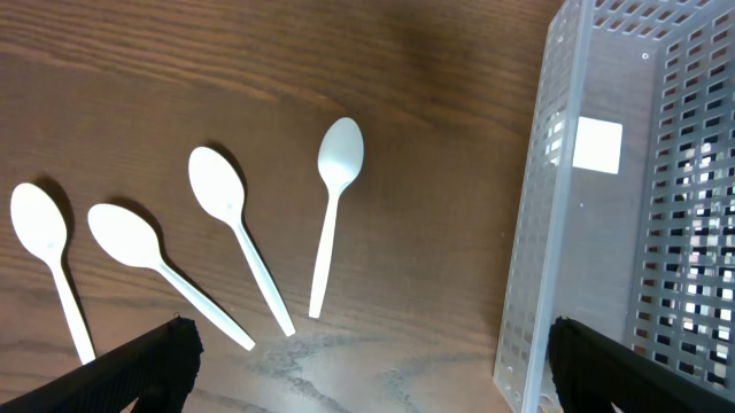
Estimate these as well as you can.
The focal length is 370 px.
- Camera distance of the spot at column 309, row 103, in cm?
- Looks like 32.2 cm.
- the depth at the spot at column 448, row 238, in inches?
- 12.3 in from the camera.
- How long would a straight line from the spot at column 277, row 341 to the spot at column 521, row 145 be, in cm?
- Close to 26.5 cm.
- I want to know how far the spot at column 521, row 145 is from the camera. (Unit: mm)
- The spot at column 521, row 145 sits about 324 mm away.
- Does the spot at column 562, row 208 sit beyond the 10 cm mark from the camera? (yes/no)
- yes
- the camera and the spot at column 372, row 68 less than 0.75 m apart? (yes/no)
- yes
